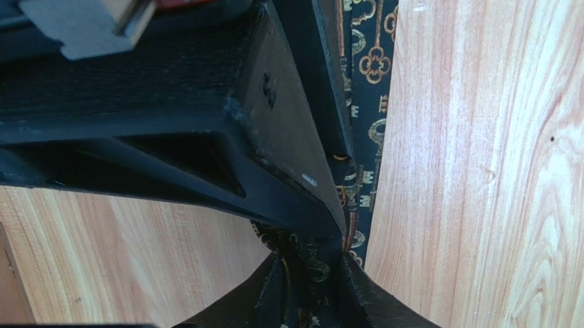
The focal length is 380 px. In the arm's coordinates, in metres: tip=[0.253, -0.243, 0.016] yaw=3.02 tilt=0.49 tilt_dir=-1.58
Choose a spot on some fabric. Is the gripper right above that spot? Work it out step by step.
Fabric: pixel (309, 254)
Going straight down, the gripper lands at: (311, 260)
Error right in the image ~ 0.000 m
Error up in the image ~ 0.013 m
Image right, in the arm's axes = (cos(yaw), sin(yaw)) = (cos(3.02), sin(3.02)) = (-0.993, 0.121)
Image up, in the arm's axes = (-sin(yaw), cos(yaw)) = (-0.121, -0.993)
Move = error right * image right + error up * image up = 0.000 * (-0.993, 0.121) + 0.013 * (-0.121, -0.993) = (-0.002, -0.013) m
New position = tip + move = (0.253, -0.243) + (-0.002, -0.013) = (0.251, -0.256) m
Distance to move = sqrt((-0.002)**2 + (-0.013)**2) = 0.013 m
Lined up (within 0.02 m)? 0.013 < 0.02, so yes
